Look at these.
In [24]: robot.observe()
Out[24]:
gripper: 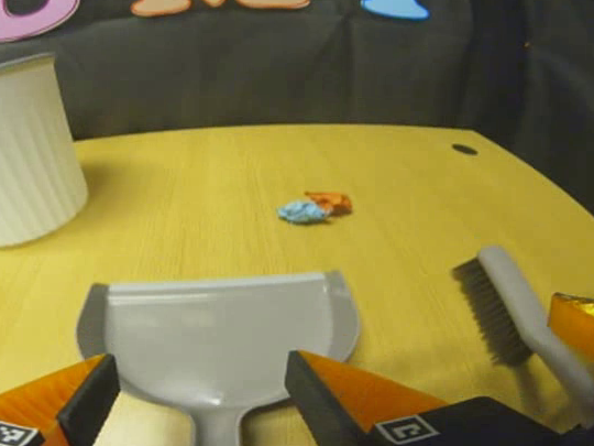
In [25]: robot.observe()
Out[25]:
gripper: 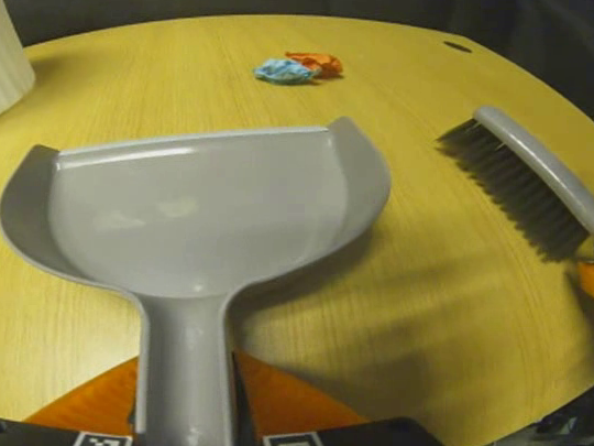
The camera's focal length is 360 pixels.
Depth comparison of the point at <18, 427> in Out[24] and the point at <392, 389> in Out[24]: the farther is the point at <392, 389> in Out[24].
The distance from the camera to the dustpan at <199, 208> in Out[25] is 196 mm.
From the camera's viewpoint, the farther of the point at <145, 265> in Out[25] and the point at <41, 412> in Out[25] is the point at <145, 265> in Out[25].
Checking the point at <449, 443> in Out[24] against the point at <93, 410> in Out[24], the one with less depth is the point at <449, 443> in Out[24].
